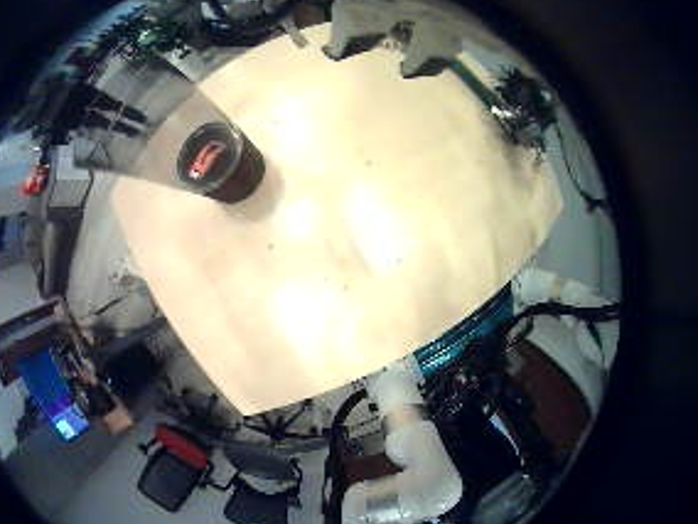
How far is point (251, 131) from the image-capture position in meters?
0.274

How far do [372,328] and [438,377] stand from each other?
309mm

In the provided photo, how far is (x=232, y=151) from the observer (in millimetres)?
178

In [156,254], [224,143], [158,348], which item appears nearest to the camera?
[224,143]

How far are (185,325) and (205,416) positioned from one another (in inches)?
73.93

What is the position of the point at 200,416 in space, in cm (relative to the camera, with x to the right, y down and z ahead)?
(-139.5, 157.7, 101.1)

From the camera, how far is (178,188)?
153 mm

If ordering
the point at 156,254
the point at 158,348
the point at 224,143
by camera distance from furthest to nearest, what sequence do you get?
the point at 158,348 → the point at 156,254 → the point at 224,143

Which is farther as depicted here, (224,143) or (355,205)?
(355,205)

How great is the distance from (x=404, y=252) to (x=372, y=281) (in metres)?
0.074

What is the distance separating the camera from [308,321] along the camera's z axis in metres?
0.315

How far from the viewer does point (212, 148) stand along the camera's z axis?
0.486ft

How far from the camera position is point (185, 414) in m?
0.953

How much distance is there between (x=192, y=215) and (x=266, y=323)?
264mm

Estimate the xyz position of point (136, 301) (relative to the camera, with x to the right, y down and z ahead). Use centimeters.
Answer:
(-181.0, 27.9, 86.2)

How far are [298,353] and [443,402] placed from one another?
0.515 metres

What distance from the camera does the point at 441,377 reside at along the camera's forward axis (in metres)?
0.445

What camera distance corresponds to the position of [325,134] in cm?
29.2

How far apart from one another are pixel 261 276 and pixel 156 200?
31.4 cm

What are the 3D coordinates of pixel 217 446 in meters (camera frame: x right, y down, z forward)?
(-0.924, 1.475, 0.727)

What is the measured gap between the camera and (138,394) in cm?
65.2

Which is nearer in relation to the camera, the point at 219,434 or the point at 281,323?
the point at 281,323
